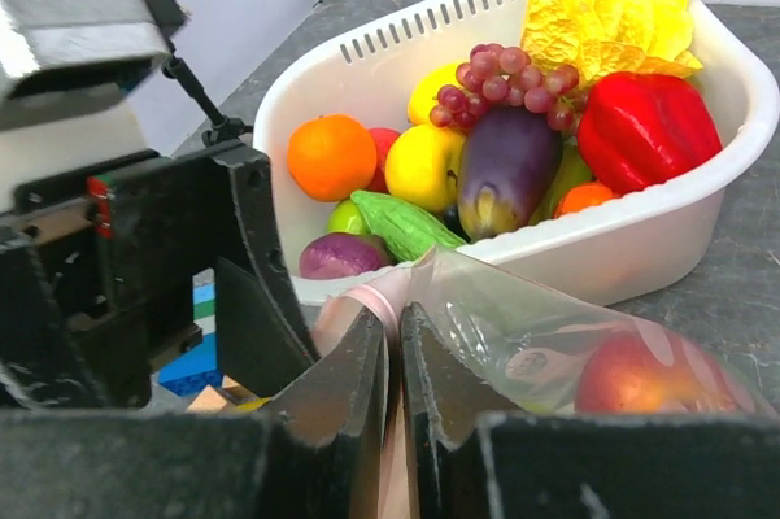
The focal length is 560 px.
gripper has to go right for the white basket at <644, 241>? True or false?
true

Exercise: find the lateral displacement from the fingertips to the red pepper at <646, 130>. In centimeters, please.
right by 14.7 cm

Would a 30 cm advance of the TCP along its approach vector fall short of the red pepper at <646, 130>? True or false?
false

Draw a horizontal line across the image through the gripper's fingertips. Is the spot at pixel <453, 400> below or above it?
below

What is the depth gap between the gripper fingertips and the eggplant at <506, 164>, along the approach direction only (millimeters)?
203 mm

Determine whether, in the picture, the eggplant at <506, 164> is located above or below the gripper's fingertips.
above

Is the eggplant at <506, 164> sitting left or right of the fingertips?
right

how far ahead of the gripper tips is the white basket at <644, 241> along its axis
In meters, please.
0.134 m

